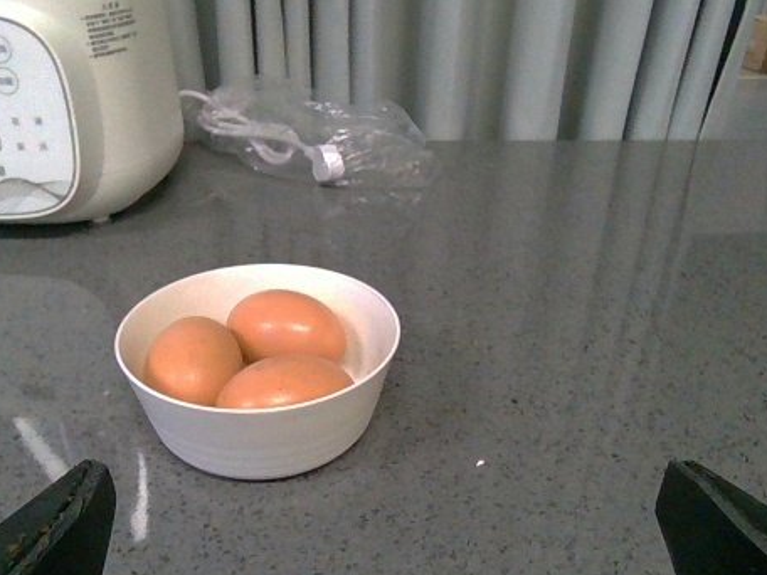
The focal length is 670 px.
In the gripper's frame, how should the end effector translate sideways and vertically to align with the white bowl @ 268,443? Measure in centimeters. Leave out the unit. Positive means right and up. (-2.7, -8.8)
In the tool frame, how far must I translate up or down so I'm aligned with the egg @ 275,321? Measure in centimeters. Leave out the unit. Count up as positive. -7.7
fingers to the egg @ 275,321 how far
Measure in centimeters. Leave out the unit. 20.3
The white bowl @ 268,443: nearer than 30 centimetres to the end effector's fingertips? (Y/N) Y
